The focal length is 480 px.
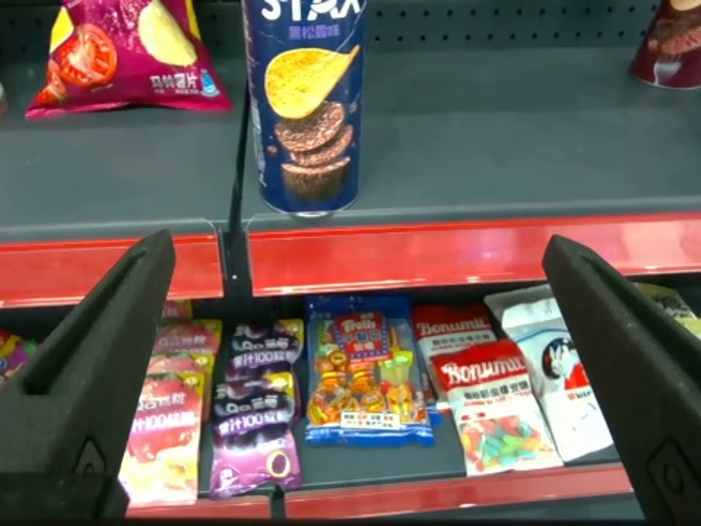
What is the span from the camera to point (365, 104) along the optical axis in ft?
1.38

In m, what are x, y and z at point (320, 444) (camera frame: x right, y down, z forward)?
(-0.038, 0.232, 0.599)

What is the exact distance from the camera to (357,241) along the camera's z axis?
0.28 metres

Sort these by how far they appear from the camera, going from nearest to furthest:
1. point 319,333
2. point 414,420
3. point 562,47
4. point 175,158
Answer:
point 175,158
point 562,47
point 414,420
point 319,333

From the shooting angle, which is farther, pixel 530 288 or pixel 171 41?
pixel 530 288

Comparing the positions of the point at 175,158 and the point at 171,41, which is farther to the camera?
the point at 171,41

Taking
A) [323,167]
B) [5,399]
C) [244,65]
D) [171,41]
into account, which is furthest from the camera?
[244,65]

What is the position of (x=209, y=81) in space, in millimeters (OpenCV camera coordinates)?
(-119, -154, 398)

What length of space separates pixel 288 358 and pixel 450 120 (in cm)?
40.8

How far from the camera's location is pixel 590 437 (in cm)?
62.7

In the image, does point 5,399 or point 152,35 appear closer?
point 5,399

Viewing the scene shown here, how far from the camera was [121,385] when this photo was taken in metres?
0.09

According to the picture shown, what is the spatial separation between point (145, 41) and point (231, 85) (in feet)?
0.29

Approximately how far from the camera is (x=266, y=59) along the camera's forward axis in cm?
22.8

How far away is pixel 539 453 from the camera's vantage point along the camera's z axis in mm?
612

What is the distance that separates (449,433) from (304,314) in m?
0.27

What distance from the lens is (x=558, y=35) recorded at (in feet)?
1.74

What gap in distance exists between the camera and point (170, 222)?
277 millimetres

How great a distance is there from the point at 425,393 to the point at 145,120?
0.48 metres

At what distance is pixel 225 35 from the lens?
497 millimetres

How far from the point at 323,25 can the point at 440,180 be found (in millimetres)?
141

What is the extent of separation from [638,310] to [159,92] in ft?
1.28

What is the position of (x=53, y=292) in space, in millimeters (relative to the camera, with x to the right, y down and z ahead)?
(-179, 18, 276)
